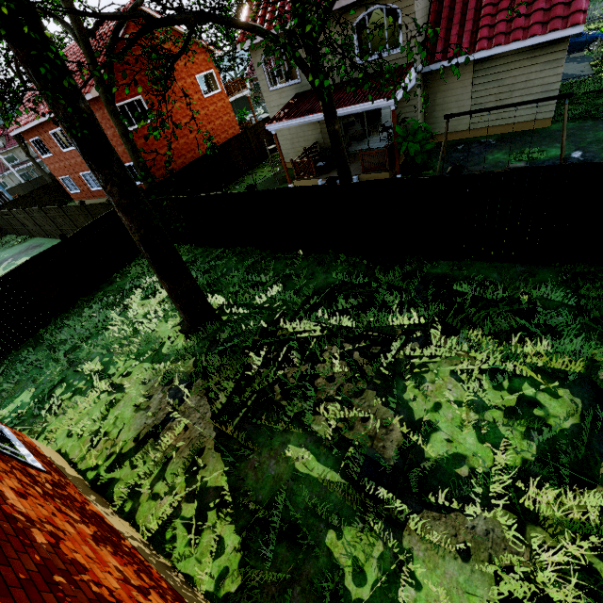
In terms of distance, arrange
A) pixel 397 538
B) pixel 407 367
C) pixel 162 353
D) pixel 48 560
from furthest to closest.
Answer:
pixel 162 353 > pixel 407 367 > pixel 397 538 > pixel 48 560

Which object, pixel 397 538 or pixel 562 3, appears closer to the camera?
pixel 397 538

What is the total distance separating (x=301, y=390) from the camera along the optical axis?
6.55 m

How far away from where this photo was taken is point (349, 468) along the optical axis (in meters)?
5.12

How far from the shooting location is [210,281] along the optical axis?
1120 centimetres

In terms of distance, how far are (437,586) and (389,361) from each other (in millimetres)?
3523

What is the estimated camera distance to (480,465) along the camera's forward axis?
4.63 meters

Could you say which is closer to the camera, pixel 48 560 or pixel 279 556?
pixel 48 560

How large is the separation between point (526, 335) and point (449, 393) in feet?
6.93

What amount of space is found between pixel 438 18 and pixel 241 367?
1625 cm

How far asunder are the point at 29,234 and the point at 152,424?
27.1 m

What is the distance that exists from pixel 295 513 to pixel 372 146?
54.7 ft

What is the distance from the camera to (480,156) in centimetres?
1242

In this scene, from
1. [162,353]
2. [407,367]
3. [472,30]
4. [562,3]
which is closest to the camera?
[407,367]

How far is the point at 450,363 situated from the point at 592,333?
2610mm

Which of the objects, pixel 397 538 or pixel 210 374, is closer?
pixel 397 538

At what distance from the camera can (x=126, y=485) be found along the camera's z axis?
5805mm

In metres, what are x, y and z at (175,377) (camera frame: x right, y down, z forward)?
(-3.32, 2.00, 7.96)

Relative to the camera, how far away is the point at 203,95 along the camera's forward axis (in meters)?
22.4

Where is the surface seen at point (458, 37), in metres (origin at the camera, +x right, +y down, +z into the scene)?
(6.35, -10.70, 12.20)

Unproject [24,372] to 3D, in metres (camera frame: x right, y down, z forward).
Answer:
(-9.25, 2.37, 10.05)

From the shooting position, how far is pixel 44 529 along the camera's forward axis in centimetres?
311

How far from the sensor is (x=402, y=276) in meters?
8.34
